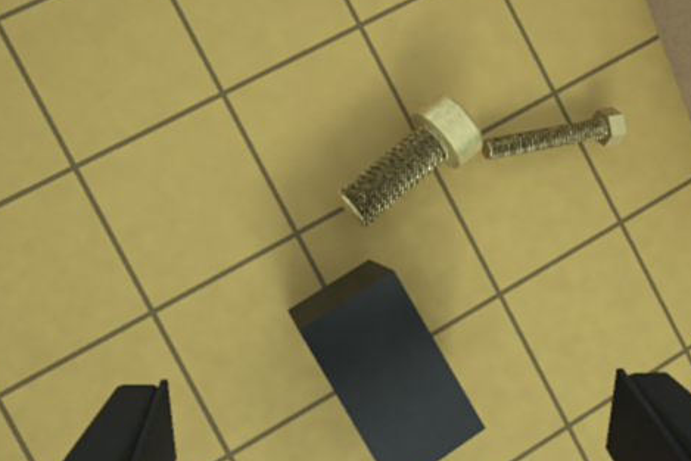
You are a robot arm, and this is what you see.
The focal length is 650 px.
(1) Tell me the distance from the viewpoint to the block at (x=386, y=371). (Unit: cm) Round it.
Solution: 15 centimetres, roughly.
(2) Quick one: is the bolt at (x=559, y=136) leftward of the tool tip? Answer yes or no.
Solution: No.
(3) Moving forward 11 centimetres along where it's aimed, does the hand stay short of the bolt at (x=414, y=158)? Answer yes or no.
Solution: No.
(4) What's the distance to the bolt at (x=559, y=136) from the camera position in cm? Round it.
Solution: It's about 18 centimetres away.
